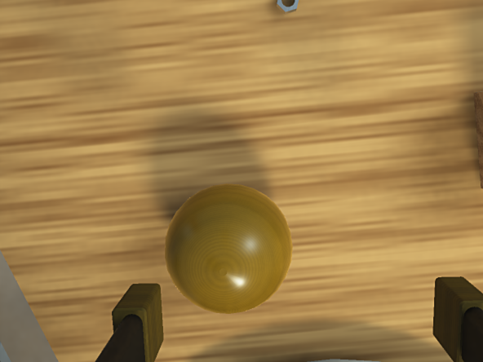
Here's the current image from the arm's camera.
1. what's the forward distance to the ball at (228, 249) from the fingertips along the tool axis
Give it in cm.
3
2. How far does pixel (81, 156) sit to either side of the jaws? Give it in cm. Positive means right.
-10
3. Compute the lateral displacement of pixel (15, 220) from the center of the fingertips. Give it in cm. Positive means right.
-14
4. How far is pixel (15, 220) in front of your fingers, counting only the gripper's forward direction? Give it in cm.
8
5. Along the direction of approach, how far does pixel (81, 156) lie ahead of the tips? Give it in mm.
84
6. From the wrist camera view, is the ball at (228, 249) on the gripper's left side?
yes
